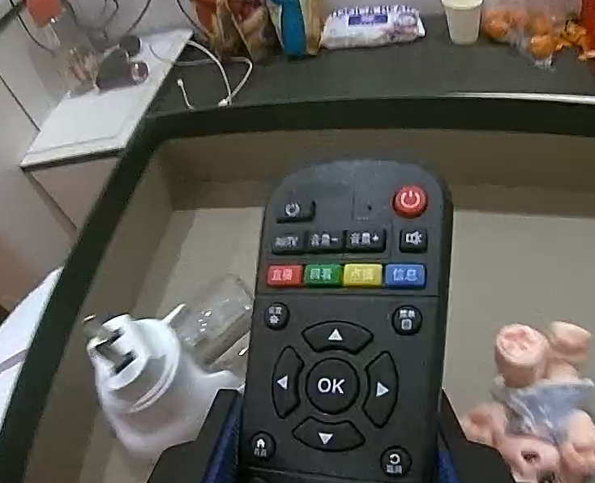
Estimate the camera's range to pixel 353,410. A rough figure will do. About 10 cm.
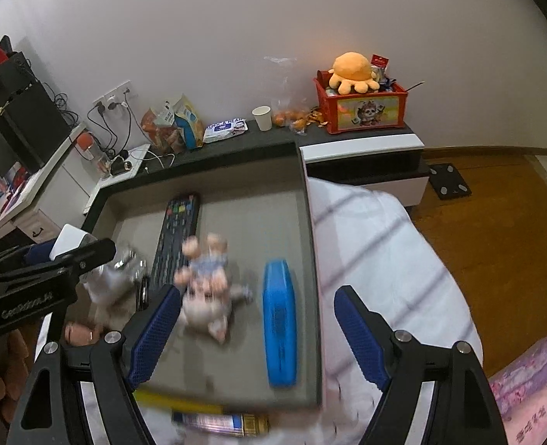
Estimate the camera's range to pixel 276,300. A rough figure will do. About 18 cm.
